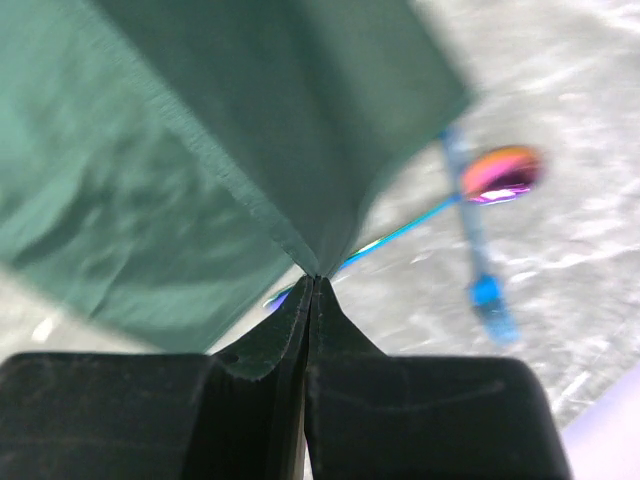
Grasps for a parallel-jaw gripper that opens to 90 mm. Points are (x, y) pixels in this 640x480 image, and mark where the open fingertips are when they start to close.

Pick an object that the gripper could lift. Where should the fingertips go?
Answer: [[479, 139], [506, 207]]

